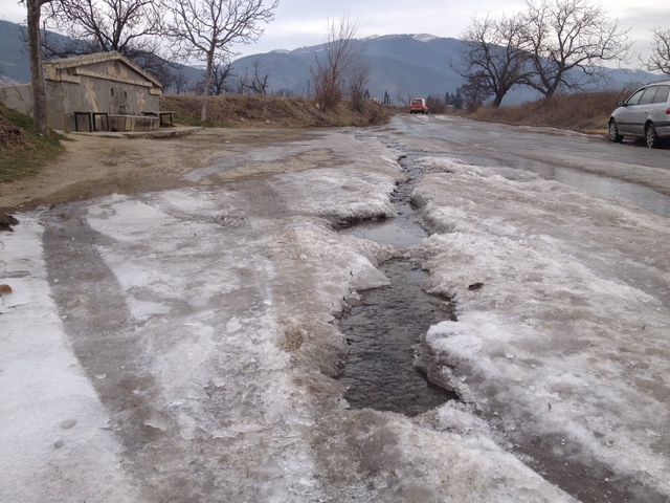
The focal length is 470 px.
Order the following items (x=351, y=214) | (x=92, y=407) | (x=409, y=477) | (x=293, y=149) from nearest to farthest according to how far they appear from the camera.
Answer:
(x=409, y=477) < (x=92, y=407) < (x=351, y=214) < (x=293, y=149)

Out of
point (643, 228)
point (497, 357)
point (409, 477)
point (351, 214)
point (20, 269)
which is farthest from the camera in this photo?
point (351, 214)

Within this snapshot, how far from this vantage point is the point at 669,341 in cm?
269

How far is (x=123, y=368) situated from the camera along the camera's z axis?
8.11 ft

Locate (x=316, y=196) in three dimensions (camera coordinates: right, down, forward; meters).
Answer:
(-0.26, -0.77, 6.61)

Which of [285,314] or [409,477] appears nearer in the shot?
[409,477]

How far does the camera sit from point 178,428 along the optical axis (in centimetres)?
205

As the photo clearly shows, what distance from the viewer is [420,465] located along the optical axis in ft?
6.04

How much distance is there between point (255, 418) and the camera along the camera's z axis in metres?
2.14

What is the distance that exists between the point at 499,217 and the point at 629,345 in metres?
2.92

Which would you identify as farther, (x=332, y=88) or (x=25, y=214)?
(x=332, y=88)

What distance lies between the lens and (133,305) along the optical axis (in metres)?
3.21

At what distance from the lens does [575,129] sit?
23.7m

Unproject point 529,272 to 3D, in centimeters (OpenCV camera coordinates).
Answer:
(154, 17, 371)

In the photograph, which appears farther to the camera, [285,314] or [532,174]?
[532,174]

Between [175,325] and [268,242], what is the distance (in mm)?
1774

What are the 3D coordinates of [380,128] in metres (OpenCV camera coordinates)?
(2.54, -6.85, 26.09)

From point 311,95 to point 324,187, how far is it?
32082 millimetres

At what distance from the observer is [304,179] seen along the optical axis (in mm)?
7840

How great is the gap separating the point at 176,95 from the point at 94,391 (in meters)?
25.8

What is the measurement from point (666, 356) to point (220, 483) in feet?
7.79

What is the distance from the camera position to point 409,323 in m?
3.29

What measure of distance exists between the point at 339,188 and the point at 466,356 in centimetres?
481
